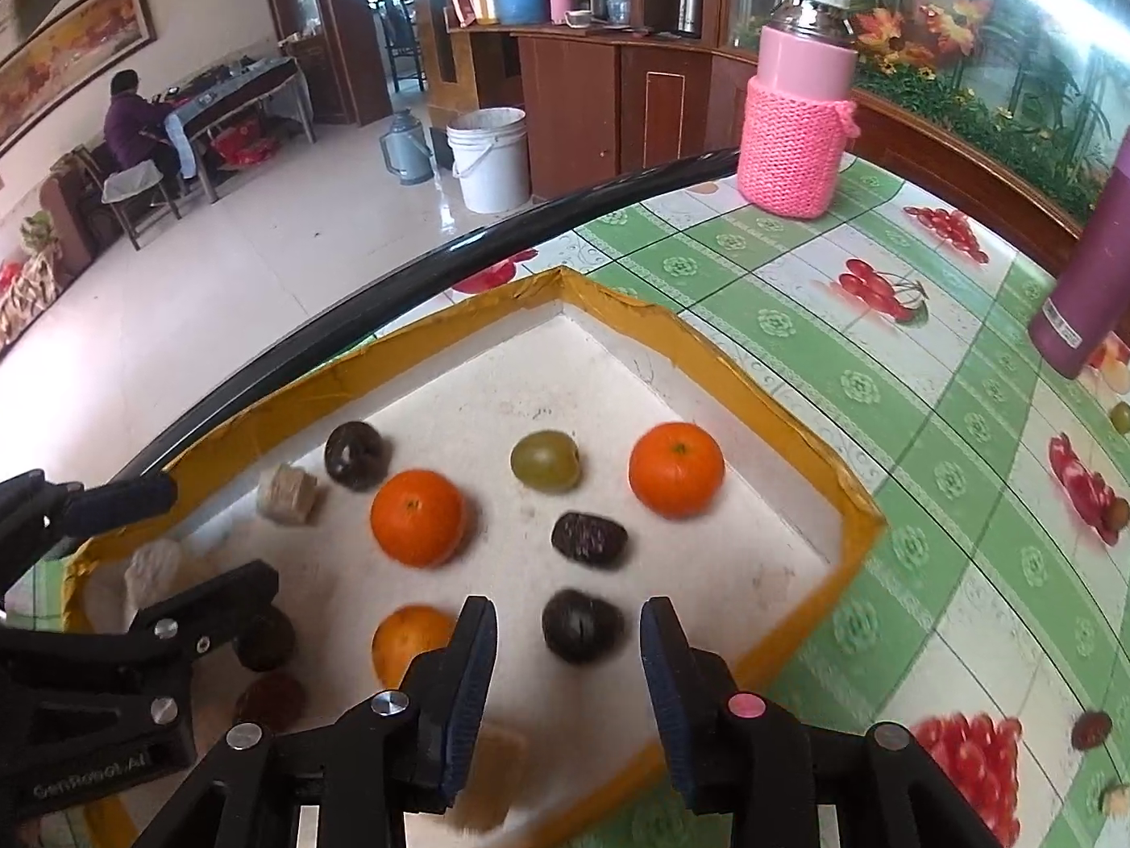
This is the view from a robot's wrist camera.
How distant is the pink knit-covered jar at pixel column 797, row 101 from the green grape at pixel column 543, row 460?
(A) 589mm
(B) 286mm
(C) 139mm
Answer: B
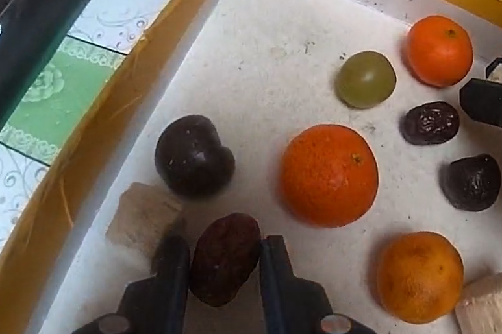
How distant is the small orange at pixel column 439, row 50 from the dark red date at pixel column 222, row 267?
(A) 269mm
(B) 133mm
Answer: B
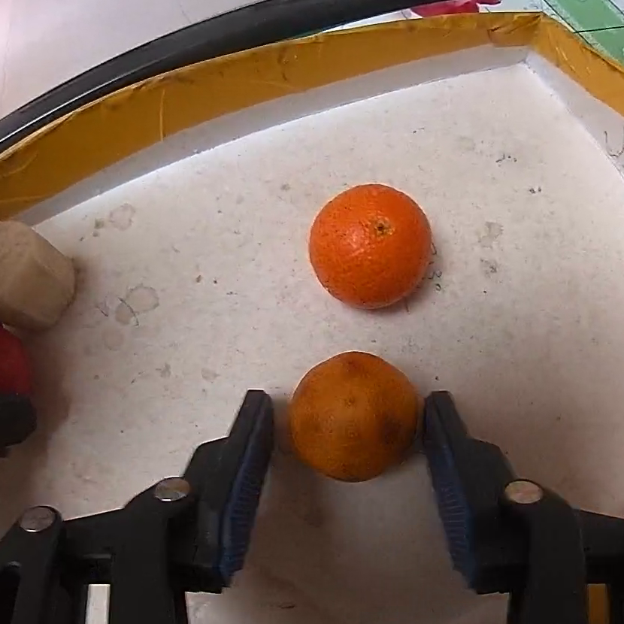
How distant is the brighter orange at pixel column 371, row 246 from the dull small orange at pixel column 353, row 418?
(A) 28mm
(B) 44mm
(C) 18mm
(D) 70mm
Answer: B
